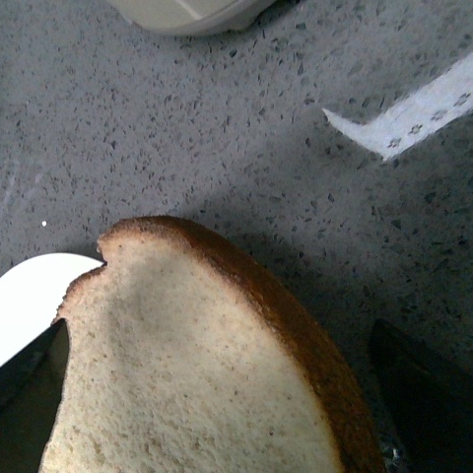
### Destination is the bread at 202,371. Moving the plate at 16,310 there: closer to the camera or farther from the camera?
closer

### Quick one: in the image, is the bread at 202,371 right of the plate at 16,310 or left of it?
right

